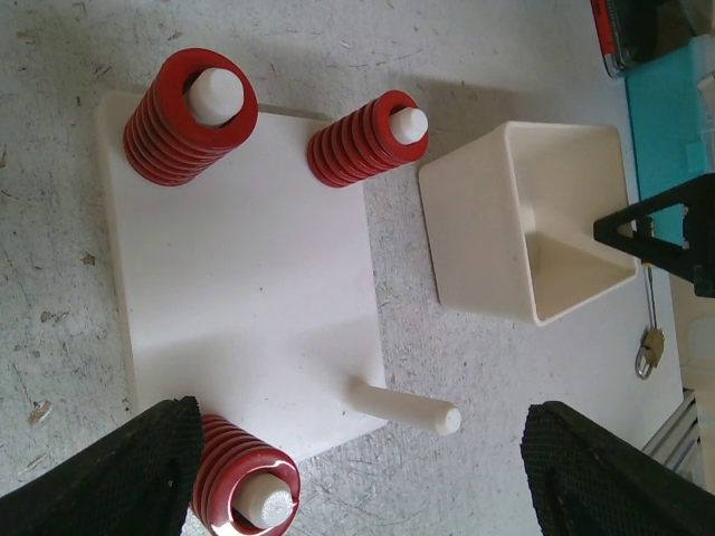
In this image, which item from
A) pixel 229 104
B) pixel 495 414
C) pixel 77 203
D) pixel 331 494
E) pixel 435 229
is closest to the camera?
pixel 229 104

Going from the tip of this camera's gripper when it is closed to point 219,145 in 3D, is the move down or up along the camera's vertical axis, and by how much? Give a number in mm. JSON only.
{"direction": "up", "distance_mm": 73}

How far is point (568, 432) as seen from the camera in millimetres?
79

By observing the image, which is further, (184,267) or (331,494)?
(331,494)

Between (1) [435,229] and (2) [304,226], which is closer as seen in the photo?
(2) [304,226]

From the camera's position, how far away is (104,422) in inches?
6.32

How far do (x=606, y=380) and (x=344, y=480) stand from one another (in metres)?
0.341

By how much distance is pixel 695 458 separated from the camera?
2.073 feet

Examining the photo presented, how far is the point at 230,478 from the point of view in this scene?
0.125 m

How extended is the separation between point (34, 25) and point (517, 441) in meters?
0.372

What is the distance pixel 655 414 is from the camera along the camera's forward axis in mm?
537

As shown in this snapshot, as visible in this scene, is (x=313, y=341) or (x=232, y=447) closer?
(x=232, y=447)

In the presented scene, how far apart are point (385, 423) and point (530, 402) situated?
15.9 cm

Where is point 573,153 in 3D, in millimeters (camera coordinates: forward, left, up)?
(314, -152, 87)

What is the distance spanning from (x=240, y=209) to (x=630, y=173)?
515mm

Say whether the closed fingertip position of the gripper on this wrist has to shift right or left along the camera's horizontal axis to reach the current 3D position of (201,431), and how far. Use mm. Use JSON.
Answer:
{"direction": "left", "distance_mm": 37}

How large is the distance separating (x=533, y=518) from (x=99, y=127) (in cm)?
39.1

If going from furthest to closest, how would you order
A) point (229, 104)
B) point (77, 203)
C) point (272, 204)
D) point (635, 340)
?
point (635, 340)
point (272, 204)
point (77, 203)
point (229, 104)

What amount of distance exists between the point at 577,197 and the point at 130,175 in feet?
0.959

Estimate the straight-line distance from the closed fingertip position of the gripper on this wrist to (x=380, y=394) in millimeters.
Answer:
113

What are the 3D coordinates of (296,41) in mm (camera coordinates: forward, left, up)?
(228, 36, 122)

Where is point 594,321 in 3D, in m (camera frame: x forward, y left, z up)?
(0.440, -0.234, -0.048)

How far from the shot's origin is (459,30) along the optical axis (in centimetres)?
32.1

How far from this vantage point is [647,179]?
53.2 cm

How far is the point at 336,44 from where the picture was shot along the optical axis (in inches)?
9.64

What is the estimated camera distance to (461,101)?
31.8cm

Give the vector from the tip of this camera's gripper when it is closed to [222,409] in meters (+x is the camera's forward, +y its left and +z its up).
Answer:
(0.087, 0.060, -0.023)
